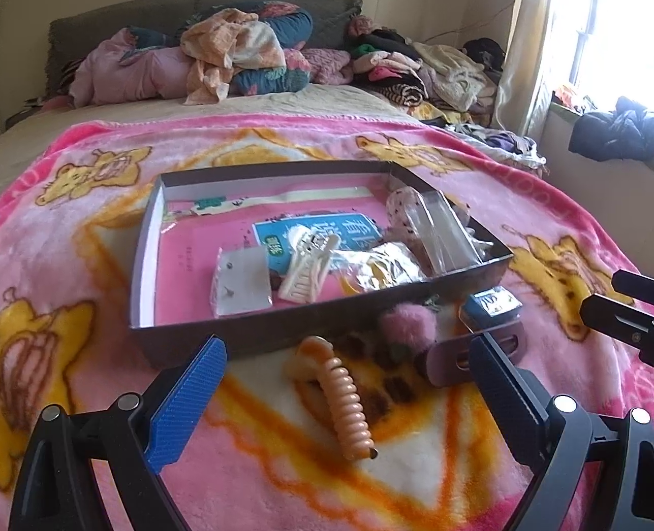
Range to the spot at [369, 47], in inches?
57.4 inches
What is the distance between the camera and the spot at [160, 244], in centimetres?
26.4 centimetres
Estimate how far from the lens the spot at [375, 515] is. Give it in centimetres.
12.0 centimetres
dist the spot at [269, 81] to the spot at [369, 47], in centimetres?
82.4 centimetres
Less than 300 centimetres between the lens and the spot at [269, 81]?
Yes
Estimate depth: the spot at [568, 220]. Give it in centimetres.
40.7 centimetres
